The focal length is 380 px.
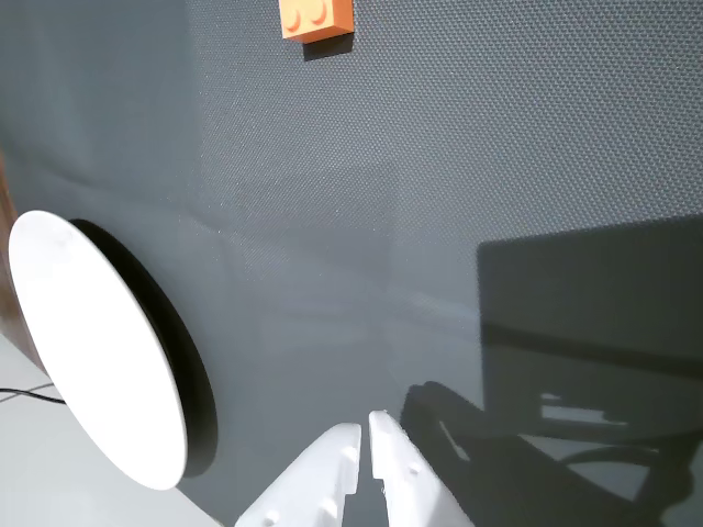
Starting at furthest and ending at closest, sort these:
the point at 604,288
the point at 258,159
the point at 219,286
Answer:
the point at 219,286 > the point at 258,159 > the point at 604,288

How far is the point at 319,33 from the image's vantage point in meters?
0.099

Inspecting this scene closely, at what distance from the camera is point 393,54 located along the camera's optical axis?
0.315 feet

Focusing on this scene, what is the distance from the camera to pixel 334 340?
0.458ft

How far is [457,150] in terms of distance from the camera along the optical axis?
3.71 inches

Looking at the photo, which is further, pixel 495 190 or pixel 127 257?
pixel 127 257

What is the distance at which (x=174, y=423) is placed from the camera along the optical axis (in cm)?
20.7

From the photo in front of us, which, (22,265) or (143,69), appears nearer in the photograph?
(143,69)

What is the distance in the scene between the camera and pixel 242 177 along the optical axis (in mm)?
141

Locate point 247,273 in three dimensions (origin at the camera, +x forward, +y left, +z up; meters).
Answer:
(0.157, 0.030, 0.006)

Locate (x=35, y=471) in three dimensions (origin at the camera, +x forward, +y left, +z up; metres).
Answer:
(0.391, 0.294, -0.189)

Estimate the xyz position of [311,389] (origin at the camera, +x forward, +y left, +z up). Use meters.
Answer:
(0.156, 0.004, -0.041)

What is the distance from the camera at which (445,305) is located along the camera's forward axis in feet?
0.358

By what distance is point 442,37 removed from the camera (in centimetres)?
8.9

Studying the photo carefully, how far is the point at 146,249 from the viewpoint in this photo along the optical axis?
0.199 meters

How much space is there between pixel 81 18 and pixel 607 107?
207 millimetres

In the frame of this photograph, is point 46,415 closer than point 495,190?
No

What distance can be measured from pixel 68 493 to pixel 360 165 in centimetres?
43.6

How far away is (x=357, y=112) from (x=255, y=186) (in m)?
0.048

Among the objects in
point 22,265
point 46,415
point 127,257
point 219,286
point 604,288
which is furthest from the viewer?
point 46,415

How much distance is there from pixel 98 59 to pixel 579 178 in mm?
195
